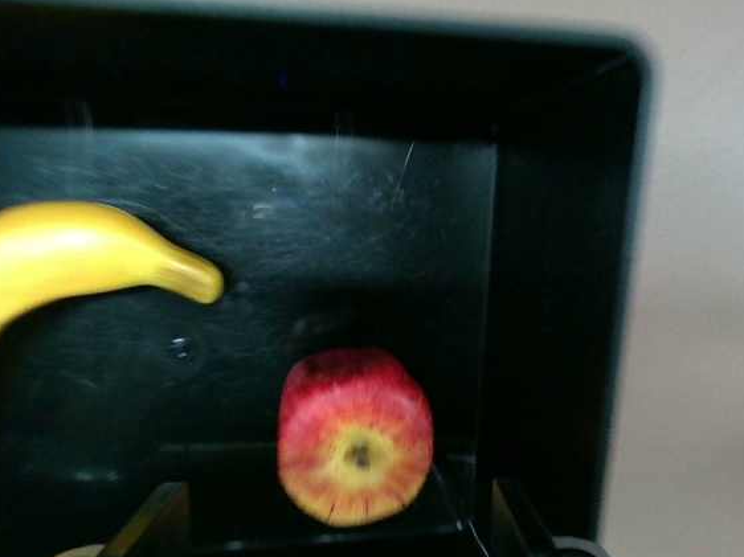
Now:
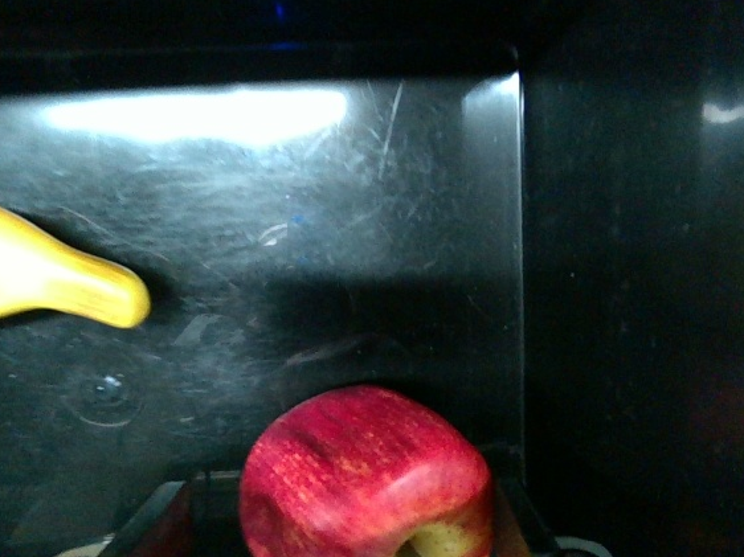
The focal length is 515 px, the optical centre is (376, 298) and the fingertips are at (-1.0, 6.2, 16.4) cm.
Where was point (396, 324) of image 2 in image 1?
[393, 315]
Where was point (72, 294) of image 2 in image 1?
[172, 276]
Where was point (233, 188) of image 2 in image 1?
[285, 209]
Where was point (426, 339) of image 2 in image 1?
[415, 328]
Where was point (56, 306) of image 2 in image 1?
[159, 284]
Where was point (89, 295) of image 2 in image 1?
[184, 278]
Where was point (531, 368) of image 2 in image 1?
[488, 356]
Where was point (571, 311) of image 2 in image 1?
[517, 316]
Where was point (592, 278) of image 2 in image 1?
[531, 295]
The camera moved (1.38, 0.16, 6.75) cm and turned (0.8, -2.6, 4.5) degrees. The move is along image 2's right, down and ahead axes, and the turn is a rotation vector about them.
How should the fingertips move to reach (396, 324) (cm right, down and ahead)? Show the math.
In image 1: (393, 315)
Lens distortion: small
With the camera's turn undone = (393, 315) rotated by (-0.8, 2.6, -4.5) degrees = (418, 320)
Disparity in x = 418 - 396 = 22 px
Pixels from centre = 418 - 376 = 42 px
Depth = (focal length * move right - pixels from centre * move ahead) / disparity = (515 * 1.38 - 42 * 6.75) / 22 = (710.7 - 283.5) / 22 = 427.2 / 22 = 19.4 cm
Right of the camera = (x - centre x) * depth / focal length = (396 - 376) * 19.4 / 515 = 0.8 cm
Down from the camera = (y - centre y) * depth / focal length = (324 - 298) * 19.4 / 515 = 1.0 cm
Offset = (right, down, depth) - fingertips = (0.8, 1.0, 19.4) - (-1.0, 6.2, 16.4) = (1.8, -5.2, 3.0) cm
If I closed now, would that point be between the fingertips? no
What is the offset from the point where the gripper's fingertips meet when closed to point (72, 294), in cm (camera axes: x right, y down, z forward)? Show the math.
In image 1: (172, 276)
Lens distortion: small
With the camera's turn undone = (172, 276) rotated by (-0.8, 2.6, -4.5) degrees = (198, 298)
Disparity in x = 198 - 72 = 126 px
Pixels from centre = 198 - 376 = -178 px
Depth = (focal length * move right - pixels from centre * move ahead) / disparity = (515 * 1.38 - (-178) * 6.75) / 126 = (710.7 - (-1201.5)) / 126 = 1912.2 / 126 = 15.2 cm
Right of the camera = (x - centre x) * depth / focal length = (72 - 376) * 15.2 / 515 = -9.0 cm
Down from the camera = (y - centre y) * depth / focal length = (294 - 298) * 15.2 / 515 = -0.1 cm
Offset = (right, down, depth) - fingertips = (-9.0, -0.1, 15.2) - (-1.0, 6.2, 16.4) = (-8.0, -6.3, -1.2) cm
If I closed now, would that point be between the fingertips? no
